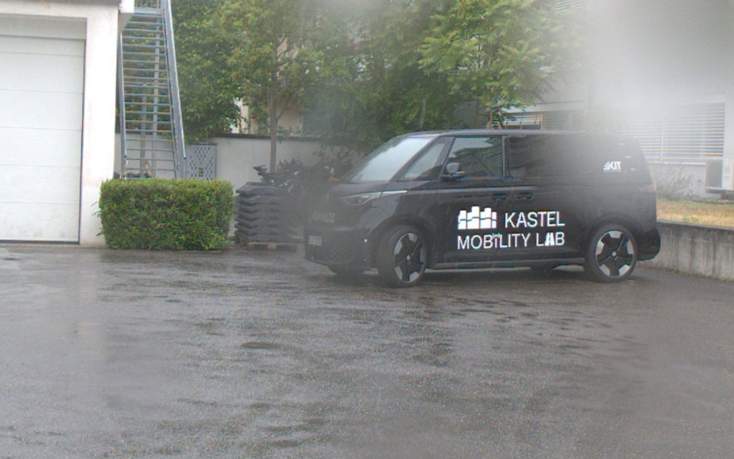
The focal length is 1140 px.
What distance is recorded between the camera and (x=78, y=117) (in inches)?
763

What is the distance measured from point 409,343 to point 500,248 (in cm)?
548

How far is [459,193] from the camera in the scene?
14.0 metres

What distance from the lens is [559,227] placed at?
48.1ft

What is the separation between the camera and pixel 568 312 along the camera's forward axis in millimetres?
11550

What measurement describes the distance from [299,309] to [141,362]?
323 cm

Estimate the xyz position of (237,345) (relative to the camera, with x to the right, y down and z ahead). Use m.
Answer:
(-0.95, 0.82, 8.45)

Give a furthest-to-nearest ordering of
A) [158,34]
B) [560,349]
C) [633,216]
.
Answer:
[158,34]
[633,216]
[560,349]

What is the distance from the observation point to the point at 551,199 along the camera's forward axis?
579 inches

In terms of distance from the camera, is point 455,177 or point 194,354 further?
point 455,177

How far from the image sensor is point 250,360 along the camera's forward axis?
795 cm

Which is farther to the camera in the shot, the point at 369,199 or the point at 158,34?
the point at 158,34

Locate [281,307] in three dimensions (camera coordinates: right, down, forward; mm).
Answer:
(-801, 695, 10731)

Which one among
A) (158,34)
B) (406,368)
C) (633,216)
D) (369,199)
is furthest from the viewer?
(158,34)

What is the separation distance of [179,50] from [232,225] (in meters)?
10.8

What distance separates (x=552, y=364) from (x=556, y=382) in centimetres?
74

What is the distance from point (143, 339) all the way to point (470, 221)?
6528mm

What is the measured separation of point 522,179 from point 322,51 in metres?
11.3

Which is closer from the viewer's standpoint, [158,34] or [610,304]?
[610,304]

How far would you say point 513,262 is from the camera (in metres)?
14.5

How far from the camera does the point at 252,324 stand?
384 inches

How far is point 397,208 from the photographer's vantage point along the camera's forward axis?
13783 mm

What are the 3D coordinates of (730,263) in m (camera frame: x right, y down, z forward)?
(4.82, 0.42, 15.54)
